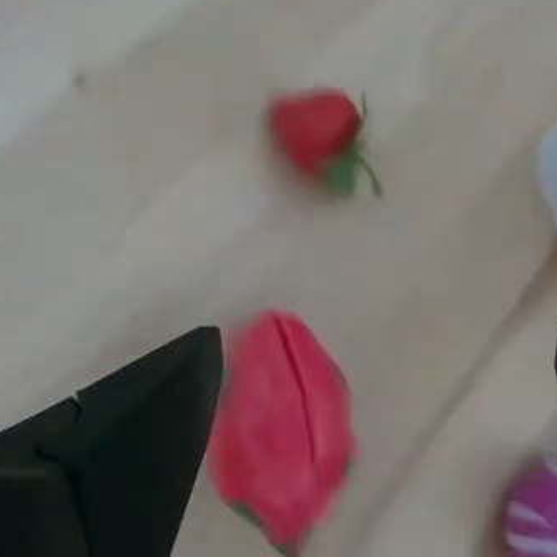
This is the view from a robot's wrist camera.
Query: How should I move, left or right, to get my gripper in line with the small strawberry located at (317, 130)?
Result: left
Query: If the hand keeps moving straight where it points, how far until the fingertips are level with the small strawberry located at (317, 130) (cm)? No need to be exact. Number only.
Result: 11
